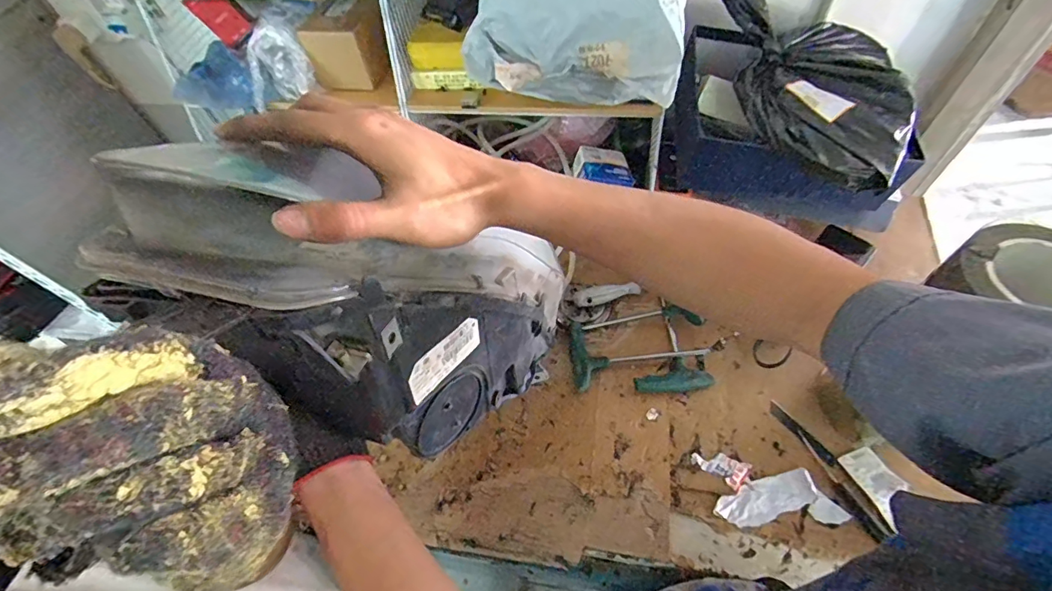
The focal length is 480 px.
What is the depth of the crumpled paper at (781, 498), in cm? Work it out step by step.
Endpoints: (713, 511), (841, 507)
Real span: about 16.1 cm
Span in the image = sqrt((841 - 713)^2 + (511 - 507)^2) = 128 px
Distance from the camera = focal length * real span / span in the image = 480 * 16.1 / 128 = 60.4 cm
